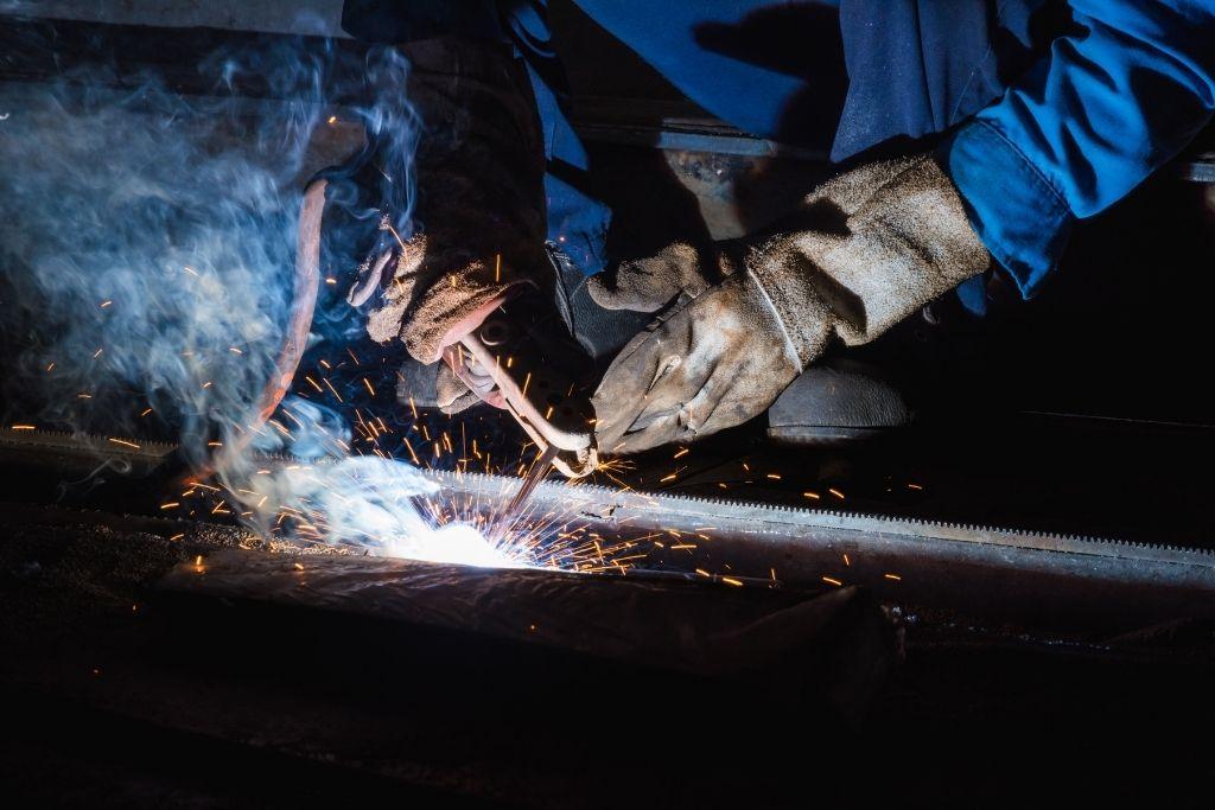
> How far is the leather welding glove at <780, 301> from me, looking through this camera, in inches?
Roughly 27.0 in.
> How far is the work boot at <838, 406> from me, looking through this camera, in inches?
Roughly 29.2 in.
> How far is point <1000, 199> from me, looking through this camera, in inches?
Roughly 25.6 in.
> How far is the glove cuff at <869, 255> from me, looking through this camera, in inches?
Roughly 27.3 in.
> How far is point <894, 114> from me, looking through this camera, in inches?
Roughly 29.0 in.
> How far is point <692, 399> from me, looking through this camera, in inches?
Roughly 28.2 in.
